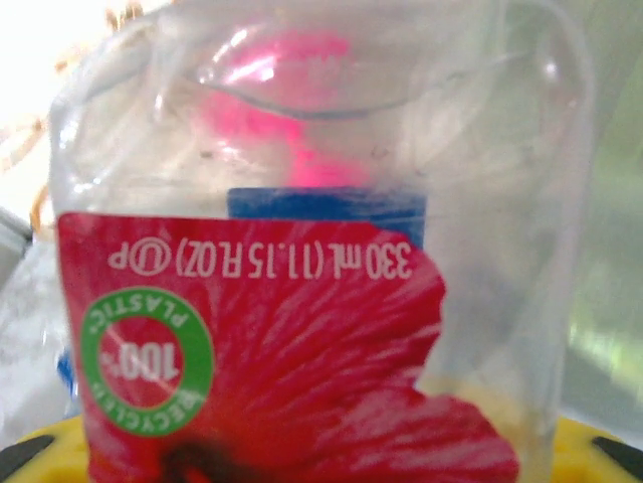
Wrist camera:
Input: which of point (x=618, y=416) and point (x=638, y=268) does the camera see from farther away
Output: Between point (x=618, y=416) and point (x=638, y=268), the object deeper in the scene is point (x=638, y=268).
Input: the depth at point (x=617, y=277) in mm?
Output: From where the picture was taken, point (x=617, y=277) is about 373 millimetres away.
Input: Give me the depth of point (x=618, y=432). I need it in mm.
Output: From where the picture was taken, point (x=618, y=432) is about 302 millimetres away.
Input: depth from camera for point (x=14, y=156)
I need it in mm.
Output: From where the picture was taken, point (x=14, y=156) is about 582 millimetres away.
